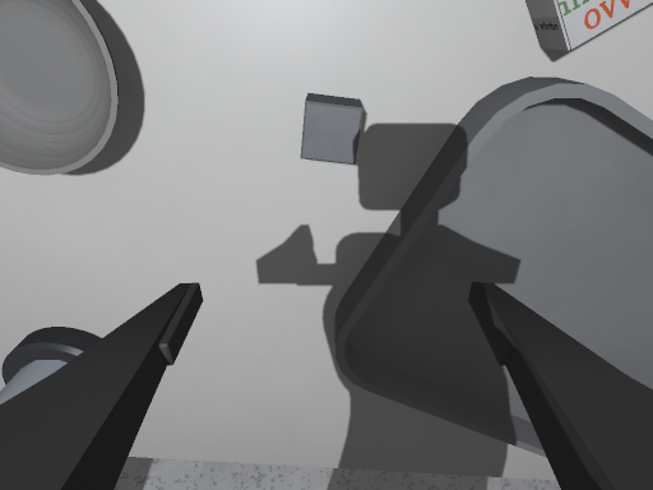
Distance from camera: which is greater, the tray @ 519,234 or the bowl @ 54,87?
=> tray
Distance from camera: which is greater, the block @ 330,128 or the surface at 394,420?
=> surface at 394,420
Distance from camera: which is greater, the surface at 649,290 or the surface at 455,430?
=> surface at 455,430
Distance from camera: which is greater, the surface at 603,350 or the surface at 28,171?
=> surface at 603,350
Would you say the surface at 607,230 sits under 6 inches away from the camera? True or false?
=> False.
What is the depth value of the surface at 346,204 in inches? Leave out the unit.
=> 9.5
